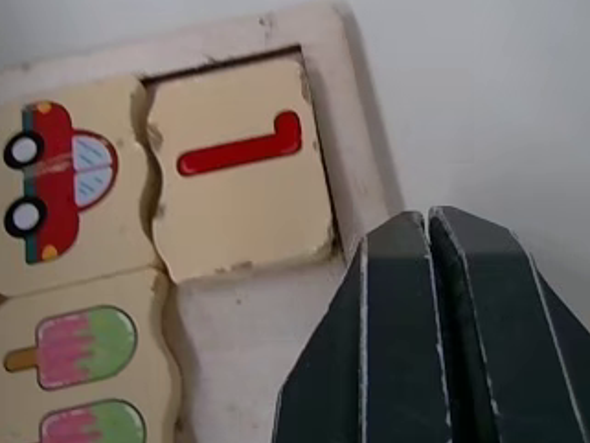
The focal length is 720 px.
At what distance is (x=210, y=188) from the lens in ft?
0.391

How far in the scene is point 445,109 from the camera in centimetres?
12.1

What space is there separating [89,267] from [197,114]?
31mm

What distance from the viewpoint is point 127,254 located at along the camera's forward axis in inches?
4.64

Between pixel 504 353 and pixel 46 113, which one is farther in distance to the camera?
pixel 46 113

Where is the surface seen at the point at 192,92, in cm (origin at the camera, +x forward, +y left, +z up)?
(12.7, 1.8, 2.3)

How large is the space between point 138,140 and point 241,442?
2.08 inches

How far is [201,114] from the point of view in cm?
12.5

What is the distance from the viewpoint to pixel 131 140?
125 mm

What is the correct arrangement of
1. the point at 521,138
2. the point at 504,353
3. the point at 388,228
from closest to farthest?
the point at 504,353
the point at 388,228
the point at 521,138

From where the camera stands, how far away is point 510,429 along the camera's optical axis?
61mm

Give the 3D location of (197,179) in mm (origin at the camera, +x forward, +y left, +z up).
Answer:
(120, 16, 7)

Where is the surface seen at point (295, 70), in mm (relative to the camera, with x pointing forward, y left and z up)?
(125, 0, 26)

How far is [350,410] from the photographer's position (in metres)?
0.065

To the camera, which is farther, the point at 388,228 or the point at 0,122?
the point at 0,122

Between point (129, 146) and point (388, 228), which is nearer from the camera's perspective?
point (388, 228)

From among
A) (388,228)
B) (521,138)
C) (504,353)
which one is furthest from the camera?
(521,138)

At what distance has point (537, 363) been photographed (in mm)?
66

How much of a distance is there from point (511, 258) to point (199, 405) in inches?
2.10

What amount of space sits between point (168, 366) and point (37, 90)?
2.28 inches

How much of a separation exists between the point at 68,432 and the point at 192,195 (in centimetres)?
4.0

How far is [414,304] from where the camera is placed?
73 millimetres
